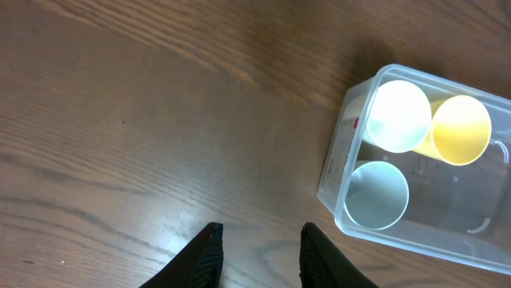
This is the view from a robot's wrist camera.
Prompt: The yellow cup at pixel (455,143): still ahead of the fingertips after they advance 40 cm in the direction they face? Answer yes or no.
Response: No.

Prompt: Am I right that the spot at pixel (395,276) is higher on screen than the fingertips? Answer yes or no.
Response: No.

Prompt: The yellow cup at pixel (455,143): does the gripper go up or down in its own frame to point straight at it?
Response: Down.

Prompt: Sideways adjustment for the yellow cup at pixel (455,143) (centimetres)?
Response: 23 cm to the right.

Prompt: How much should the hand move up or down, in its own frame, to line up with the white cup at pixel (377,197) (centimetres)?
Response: 13 cm down.

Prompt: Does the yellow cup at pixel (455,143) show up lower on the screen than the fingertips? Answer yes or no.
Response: No.

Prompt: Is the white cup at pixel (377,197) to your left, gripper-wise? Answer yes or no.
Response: No.

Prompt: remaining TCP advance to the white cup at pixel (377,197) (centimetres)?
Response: Approximately 19 cm.

